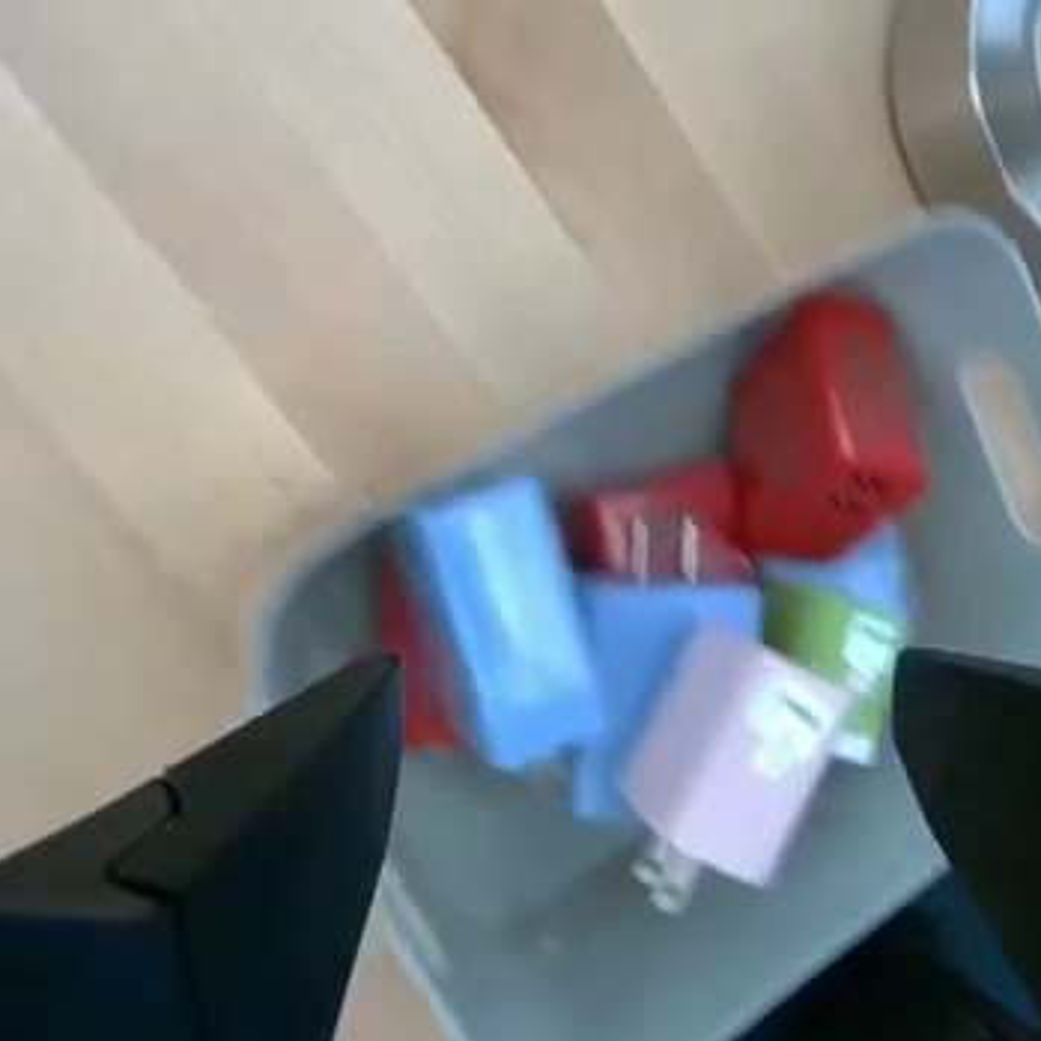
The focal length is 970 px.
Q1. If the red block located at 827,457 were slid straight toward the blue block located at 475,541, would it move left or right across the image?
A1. left

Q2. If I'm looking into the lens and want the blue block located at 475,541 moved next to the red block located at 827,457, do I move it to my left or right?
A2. left

